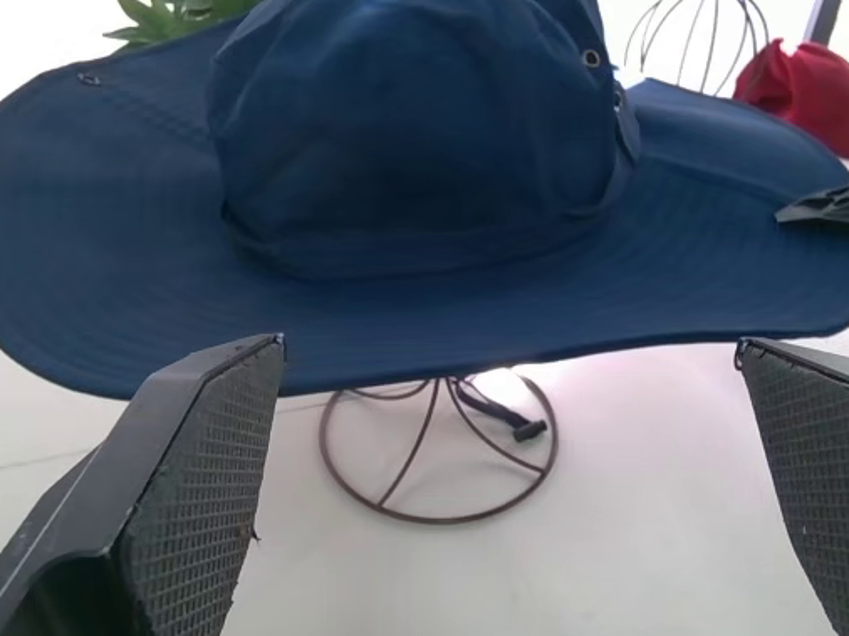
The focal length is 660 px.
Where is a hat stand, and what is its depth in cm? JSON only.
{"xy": [527, 432], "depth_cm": 41.9}
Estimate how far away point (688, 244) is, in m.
0.26
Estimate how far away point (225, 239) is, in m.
0.23
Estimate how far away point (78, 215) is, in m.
0.20
